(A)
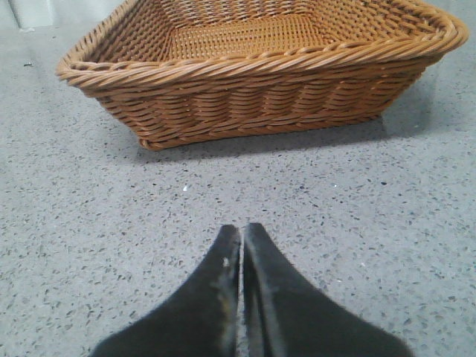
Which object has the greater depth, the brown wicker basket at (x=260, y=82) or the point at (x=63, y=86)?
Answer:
The point at (x=63, y=86).
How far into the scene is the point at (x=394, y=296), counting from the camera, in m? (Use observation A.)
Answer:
0.150 m.
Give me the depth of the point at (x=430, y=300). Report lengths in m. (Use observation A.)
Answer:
0.147 m.
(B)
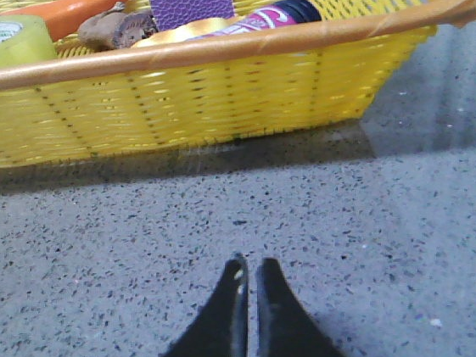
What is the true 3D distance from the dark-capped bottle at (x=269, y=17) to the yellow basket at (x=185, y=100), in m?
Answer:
0.077 m.
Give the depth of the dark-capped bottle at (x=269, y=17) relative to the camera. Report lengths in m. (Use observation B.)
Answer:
0.231 m.
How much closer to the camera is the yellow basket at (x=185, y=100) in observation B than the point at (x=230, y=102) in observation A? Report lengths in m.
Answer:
0.032 m.
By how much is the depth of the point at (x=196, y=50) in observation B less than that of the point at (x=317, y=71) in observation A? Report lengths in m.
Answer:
0.039 m.
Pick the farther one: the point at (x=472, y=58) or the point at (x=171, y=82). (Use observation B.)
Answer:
The point at (x=472, y=58).
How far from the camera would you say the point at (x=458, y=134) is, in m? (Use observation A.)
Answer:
0.239 m.
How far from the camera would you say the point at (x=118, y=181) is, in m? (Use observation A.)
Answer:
0.232 m.
